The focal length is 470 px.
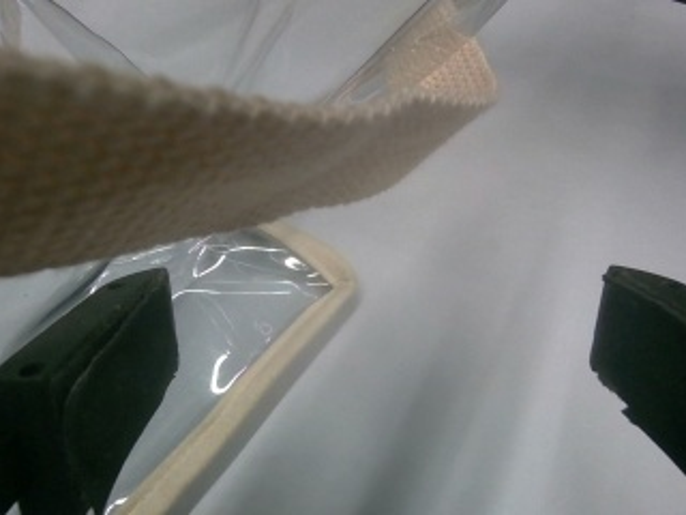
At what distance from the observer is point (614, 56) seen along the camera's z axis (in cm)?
38.1

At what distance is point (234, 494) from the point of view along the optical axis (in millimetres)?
137

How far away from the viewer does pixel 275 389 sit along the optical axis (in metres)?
0.155

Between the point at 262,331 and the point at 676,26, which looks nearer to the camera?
the point at 262,331

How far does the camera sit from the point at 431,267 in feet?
0.677

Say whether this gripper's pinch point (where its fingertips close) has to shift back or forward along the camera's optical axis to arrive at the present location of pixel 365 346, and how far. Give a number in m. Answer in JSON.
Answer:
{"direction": "forward", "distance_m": 0.062}

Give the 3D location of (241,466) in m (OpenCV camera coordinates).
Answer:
(-0.031, 0.064, 0.142)

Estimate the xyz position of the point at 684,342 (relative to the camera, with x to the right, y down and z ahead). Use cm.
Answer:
(4.8, 1.2, 6.6)

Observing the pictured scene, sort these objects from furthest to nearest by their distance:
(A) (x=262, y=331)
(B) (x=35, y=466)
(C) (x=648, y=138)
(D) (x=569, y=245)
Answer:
(C) (x=648, y=138)
(D) (x=569, y=245)
(A) (x=262, y=331)
(B) (x=35, y=466)

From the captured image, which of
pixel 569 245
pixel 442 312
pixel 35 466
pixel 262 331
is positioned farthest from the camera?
pixel 569 245

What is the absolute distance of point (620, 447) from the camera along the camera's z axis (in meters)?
0.161

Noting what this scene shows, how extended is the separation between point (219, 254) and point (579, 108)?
0.267 m

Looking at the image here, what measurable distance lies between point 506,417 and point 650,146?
227mm

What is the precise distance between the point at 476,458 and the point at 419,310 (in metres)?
0.059

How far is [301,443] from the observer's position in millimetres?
149

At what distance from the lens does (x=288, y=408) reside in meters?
0.156

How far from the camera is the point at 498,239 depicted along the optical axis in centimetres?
22.3

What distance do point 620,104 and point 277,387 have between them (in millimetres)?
315

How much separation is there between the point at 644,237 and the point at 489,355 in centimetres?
12.1

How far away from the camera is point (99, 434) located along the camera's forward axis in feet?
0.213

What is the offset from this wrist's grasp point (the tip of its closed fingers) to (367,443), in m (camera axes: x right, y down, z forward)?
(0.000, 0.053, 0.038)

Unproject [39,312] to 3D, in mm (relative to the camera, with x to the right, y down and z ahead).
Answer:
(-112, 20, 168)

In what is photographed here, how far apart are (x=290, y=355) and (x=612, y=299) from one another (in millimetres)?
105

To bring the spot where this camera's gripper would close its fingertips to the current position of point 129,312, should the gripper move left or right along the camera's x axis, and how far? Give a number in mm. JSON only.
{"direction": "left", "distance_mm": 42}

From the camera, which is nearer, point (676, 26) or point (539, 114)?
point (539, 114)

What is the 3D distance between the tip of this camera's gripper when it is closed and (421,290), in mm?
87

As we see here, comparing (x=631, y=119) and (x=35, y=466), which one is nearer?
(x=35, y=466)
